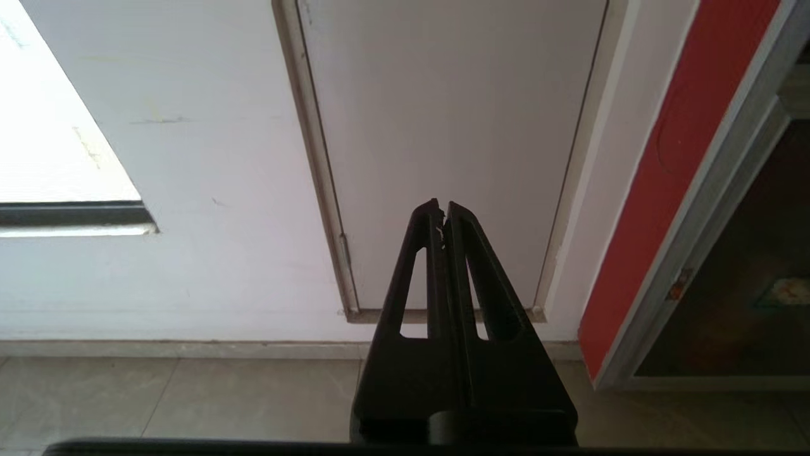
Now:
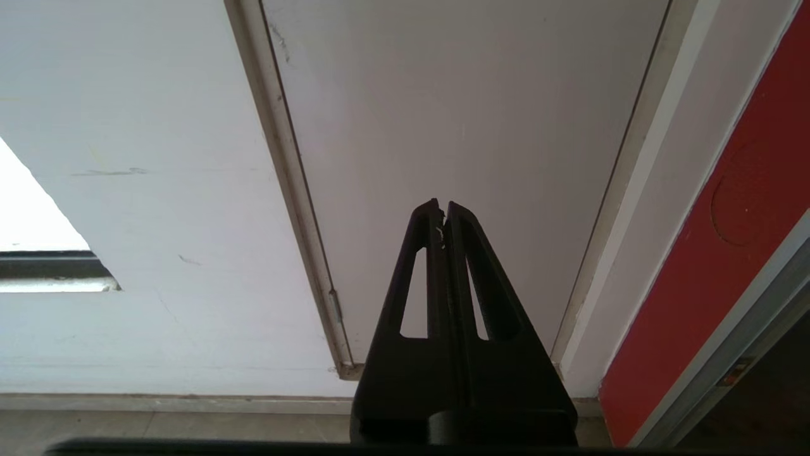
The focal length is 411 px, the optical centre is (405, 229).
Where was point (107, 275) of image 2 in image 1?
[149, 221]
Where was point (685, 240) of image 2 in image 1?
[639, 179]
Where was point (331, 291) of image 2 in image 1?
[341, 235]
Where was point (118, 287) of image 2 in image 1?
[157, 230]
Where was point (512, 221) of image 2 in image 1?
[496, 167]
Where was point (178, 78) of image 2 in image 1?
[223, 37]
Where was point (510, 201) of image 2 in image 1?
[494, 147]
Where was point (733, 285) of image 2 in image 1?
[671, 206]
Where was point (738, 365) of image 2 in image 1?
[680, 278]
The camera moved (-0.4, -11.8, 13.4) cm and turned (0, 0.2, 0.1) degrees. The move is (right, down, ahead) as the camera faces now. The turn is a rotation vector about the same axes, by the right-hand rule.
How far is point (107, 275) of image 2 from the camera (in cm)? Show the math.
In image 1: (149, 221)
Lens distortion: small
Without the rotation = (149, 221) rotated by (0, -0.2, -0.1) degrees = (147, 221)
Shift in y = 221 - 275 = -54 px
Pixels from centre = 221 - 229 = -8 px
Depth = (focal length × move down - pixels from centre × move ahead) / shift = (411 × (-11.8) - (-8) × 13.4) / (-54) = (-4849.8 - (-107.2)) / (-54) = -4742.6 / (-54) = 87.8 cm
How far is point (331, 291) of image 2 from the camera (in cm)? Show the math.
In image 1: (341, 235)
Lens distortion: small
Without the rotation = (341, 235) rotated by (0, -0.2, -0.1) degrees = (340, 235)
Shift in y = 235 - 291 = -56 px
Pixels from centre = 235 - 229 = 6 px
Depth = (focal length × move down - pixels from centre × move ahead) / shift = (411 × (-11.8) - 6 × 13.4) / (-56) = (-4849.8 - 80.4) / (-56) = -4930.2 / (-56) = 88.0 cm
